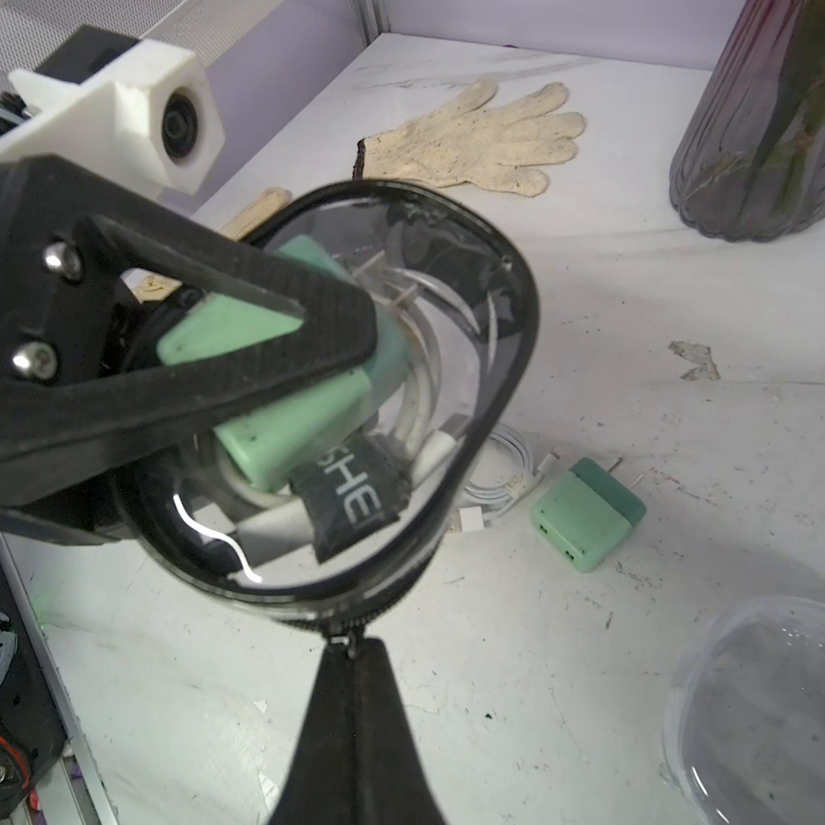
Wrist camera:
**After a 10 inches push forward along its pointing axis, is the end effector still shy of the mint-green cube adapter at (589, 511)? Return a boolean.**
False

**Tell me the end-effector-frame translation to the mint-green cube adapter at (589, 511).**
12.9 centimetres right, 7.4 centimetres down, 14.0 centimetres forward.

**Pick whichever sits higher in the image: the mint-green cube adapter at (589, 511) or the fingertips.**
The mint-green cube adapter at (589, 511).

